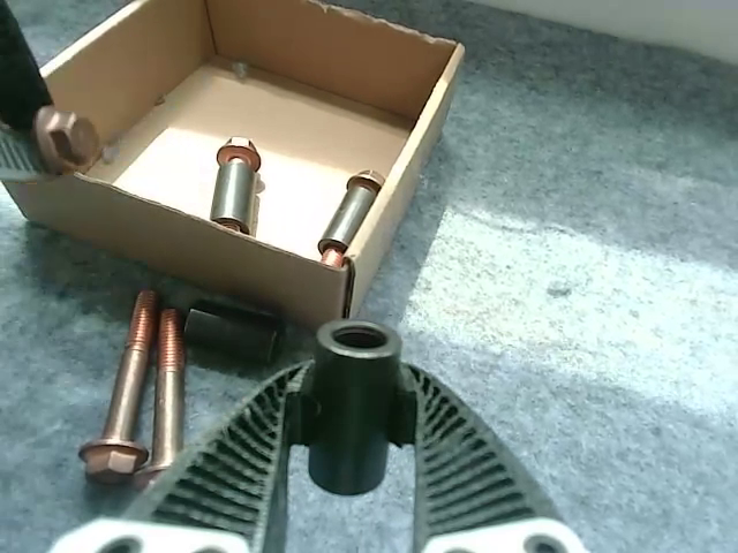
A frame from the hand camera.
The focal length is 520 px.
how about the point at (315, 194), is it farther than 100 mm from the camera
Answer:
Yep.
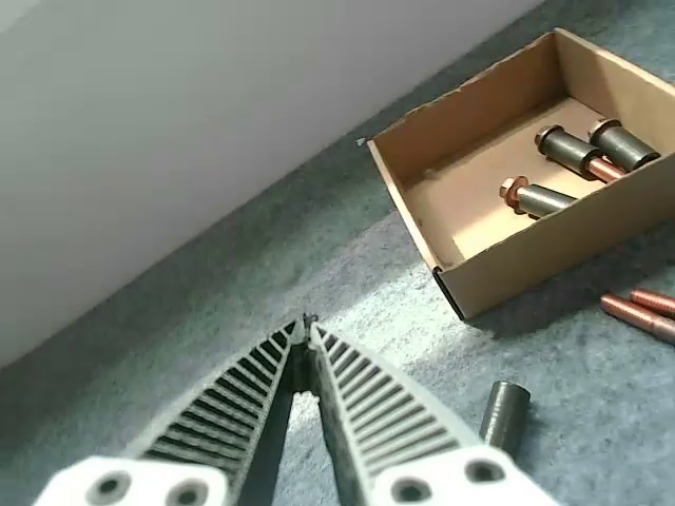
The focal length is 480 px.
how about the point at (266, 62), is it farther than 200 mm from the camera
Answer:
Yep.
